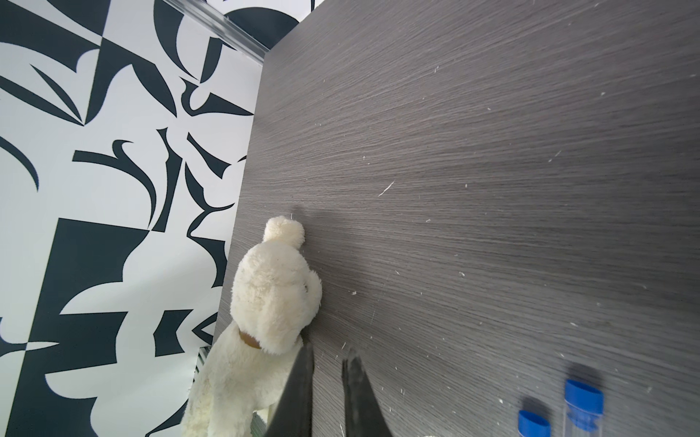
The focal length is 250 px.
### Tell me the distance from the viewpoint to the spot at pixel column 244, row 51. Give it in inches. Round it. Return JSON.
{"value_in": 25}

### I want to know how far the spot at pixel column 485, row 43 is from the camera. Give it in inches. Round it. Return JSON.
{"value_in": 9}

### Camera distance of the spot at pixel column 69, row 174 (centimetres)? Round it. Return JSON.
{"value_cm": 44}

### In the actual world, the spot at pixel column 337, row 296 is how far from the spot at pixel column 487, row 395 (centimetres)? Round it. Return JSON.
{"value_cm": 17}

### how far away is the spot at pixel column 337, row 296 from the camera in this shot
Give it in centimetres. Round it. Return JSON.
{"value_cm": 30}

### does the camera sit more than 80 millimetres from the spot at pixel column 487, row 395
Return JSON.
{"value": true}

